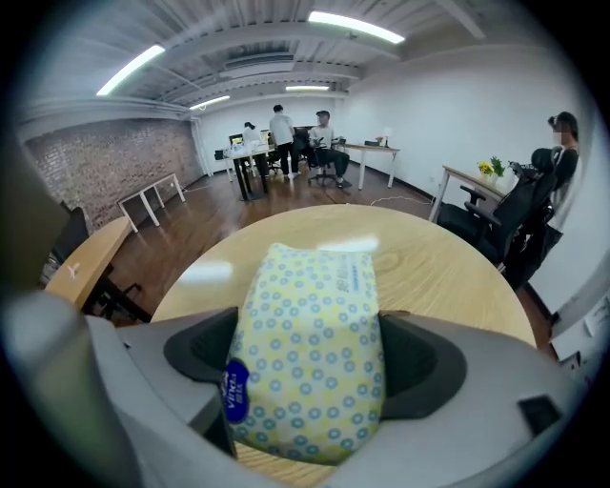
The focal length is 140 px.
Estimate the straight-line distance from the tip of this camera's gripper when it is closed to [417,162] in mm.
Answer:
3328

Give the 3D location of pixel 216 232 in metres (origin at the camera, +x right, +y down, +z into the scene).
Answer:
(-0.998, -0.087, 1.442)

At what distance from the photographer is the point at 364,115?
304.1 centimetres

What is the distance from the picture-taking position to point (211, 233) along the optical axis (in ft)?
4.640

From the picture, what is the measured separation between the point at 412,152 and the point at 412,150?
5.7cm

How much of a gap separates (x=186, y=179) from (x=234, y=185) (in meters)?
2.850

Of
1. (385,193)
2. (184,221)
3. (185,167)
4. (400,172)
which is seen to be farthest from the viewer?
(185,167)

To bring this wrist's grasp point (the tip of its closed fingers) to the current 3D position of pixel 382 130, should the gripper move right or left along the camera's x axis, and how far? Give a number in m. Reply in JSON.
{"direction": "right", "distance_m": 1.810}

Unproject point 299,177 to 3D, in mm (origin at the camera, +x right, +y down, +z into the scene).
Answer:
(-139, -1232, 2708)

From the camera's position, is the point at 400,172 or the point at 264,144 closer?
the point at 264,144

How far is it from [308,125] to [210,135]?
11.668ft

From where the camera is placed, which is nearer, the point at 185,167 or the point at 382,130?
the point at 382,130

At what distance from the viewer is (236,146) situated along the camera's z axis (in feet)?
5.375

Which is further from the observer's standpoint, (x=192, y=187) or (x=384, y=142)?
(x=192, y=187)

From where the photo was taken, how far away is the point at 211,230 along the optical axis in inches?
57.78

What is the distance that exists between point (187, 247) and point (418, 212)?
9.678ft

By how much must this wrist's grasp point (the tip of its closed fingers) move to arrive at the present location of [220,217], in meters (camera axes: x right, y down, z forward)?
(-1.089, -0.335, 1.552)

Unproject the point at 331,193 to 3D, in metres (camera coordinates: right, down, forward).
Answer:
(0.372, -0.715, 2.110)

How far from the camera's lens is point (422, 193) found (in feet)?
7.337

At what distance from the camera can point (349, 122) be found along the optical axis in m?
3.742

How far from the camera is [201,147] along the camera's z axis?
398.5cm

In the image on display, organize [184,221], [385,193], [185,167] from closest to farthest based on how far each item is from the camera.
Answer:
[184,221] < [385,193] < [185,167]

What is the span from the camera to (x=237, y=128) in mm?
3979

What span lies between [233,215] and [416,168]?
3.300m

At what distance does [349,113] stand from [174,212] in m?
5.289

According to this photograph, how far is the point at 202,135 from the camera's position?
378.0 cm
